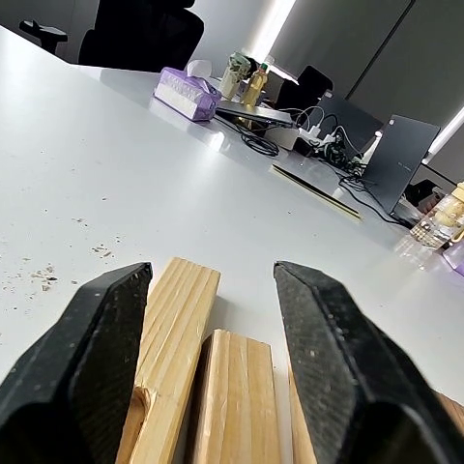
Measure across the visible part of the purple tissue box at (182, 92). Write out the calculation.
True size ≈ 12.6 cm
Endpoints: (158, 82), (216, 107)
Size in the image = √((216 - 158)² + (107 - 82)²) = 63 px
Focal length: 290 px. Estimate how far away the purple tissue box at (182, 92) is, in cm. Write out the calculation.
Depth = focal length × true size / size in the image = 290 × 12.6 / 63 = 58.0 cm
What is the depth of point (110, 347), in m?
0.067
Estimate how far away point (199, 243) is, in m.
0.252
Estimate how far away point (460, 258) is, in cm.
66.7
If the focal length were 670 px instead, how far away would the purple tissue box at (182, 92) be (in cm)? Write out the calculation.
Depth = focal length × true size / size in the image = 670 × 12.6 / 63 = 134.0 cm
